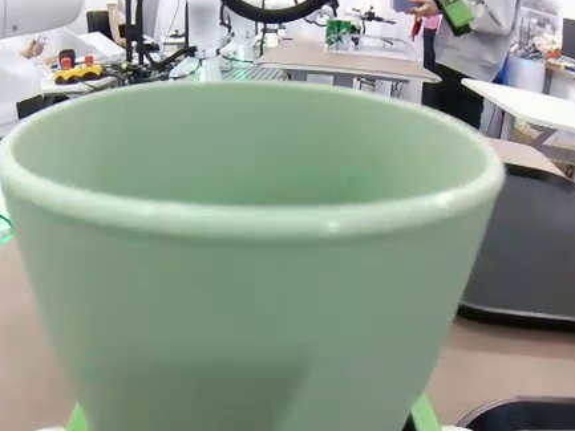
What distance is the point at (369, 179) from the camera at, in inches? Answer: around 4.5 in
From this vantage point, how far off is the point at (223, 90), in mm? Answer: around 113 mm
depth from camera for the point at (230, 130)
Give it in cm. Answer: around 11.7 cm
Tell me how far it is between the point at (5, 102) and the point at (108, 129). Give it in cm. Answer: around 60.7 cm
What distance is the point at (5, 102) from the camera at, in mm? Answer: around 575 mm
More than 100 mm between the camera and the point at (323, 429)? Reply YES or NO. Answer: NO
